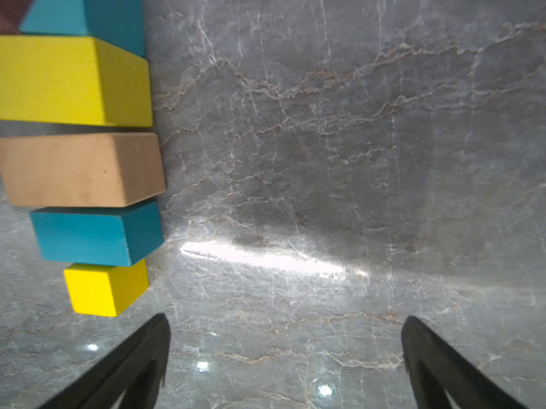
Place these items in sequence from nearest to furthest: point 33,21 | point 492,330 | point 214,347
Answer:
point 33,21 → point 492,330 → point 214,347

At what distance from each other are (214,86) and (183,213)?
0.065 metres

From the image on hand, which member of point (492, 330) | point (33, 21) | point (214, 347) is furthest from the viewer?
point (214, 347)

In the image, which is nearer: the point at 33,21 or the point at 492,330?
the point at 33,21

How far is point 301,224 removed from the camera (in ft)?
0.396

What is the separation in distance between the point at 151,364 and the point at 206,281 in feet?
0.177

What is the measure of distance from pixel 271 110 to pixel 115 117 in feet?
0.218

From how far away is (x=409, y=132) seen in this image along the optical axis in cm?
10.1

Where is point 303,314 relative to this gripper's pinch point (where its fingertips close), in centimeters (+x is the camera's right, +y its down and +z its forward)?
(1.4, 1.1, 3.8)

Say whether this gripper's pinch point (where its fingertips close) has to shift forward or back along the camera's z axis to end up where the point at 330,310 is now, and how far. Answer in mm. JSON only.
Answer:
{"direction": "forward", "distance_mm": 35}

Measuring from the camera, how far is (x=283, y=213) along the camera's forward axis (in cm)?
12.1

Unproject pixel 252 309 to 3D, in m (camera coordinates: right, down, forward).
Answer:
(-0.012, 0.058, 0.140)

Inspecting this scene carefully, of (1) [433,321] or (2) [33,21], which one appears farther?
(1) [433,321]

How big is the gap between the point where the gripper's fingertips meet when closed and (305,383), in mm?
79

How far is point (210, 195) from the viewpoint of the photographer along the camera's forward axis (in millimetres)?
125

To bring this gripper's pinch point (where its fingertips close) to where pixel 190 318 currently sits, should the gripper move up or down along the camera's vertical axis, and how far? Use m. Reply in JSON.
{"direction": "down", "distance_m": 0.019}

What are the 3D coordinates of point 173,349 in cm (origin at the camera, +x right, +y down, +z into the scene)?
(-6.6, 9.0, 15.9)

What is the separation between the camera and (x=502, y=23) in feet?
0.280

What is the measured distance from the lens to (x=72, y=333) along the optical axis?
6.68 inches

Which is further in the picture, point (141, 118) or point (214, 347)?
point (214, 347)

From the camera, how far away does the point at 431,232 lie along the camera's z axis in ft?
0.362

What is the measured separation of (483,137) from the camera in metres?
0.096

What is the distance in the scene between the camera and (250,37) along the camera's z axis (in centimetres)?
10.2

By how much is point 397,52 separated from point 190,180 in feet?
0.368

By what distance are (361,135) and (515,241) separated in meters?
0.087

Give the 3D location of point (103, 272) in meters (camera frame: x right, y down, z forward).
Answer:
(-0.085, 0.032, 0.120)
